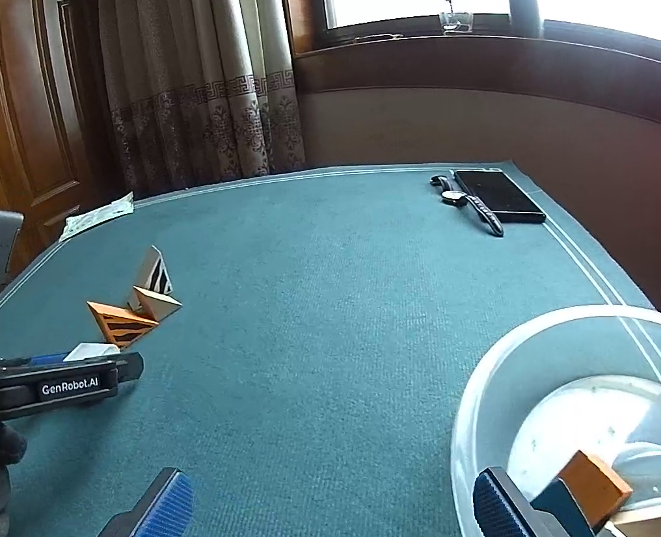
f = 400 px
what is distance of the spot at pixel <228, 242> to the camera That's 42.7 cm.
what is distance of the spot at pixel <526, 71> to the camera That's 60.9 cm.
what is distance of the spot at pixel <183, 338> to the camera That's 28.5 cm.
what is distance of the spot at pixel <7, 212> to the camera That's 14.8 cm.
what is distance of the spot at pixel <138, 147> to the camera That's 110.0 cm.
